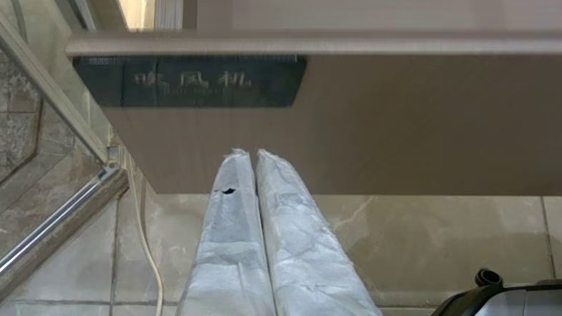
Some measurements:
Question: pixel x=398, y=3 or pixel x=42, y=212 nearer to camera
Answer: pixel x=398, y=3

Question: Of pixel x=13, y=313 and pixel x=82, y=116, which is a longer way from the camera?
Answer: pixel x=13, y=313

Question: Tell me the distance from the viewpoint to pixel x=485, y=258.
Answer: 58.6 cm

